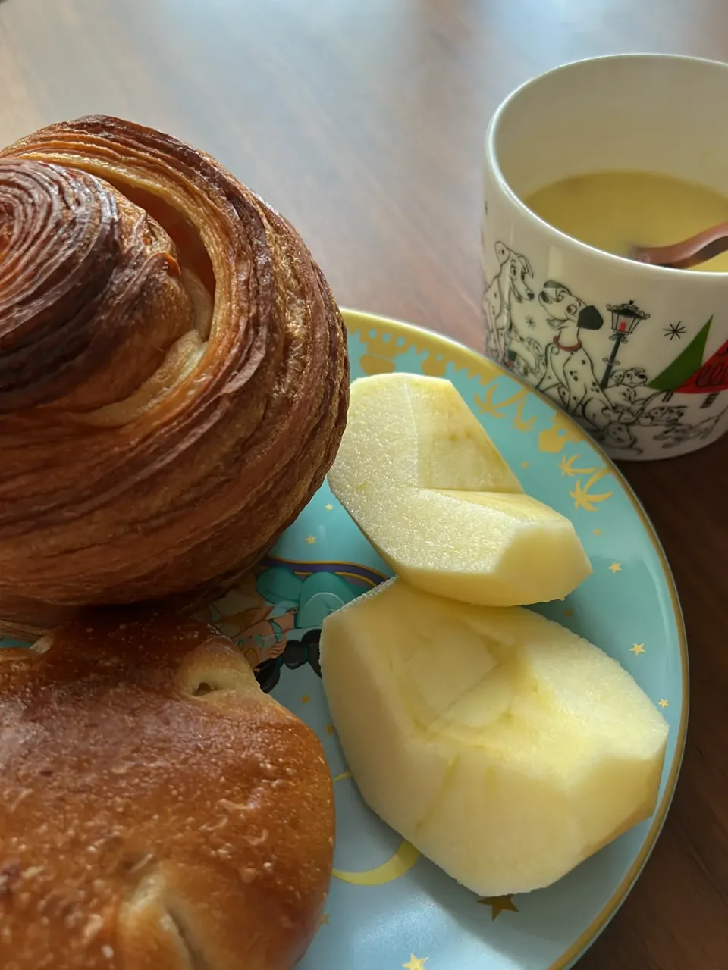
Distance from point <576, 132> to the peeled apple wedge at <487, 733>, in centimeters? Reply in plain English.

About 14.8 centimetres apart.

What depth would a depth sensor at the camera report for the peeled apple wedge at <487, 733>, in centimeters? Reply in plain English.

Around 23.9 centimetres.

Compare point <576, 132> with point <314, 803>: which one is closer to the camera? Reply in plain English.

It's point <314, 803>.

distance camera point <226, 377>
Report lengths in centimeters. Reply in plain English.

About 22.8 centimetres.

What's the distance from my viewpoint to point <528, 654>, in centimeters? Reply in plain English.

The camera is 24.9 centimetres from point <528, 654>.

